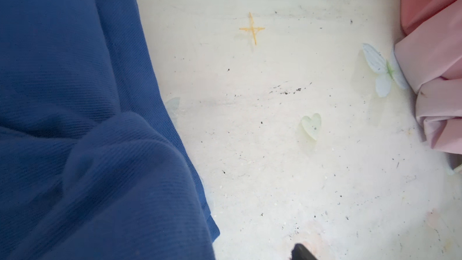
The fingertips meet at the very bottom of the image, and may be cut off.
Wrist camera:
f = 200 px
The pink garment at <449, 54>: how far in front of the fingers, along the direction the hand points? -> Roughly 21.9 cm ahead of the tips.
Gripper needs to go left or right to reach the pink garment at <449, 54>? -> Right, no doubt.
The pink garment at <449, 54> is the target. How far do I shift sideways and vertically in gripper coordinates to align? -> You'd move 31.4 cm to the right and 7.2 cm up.
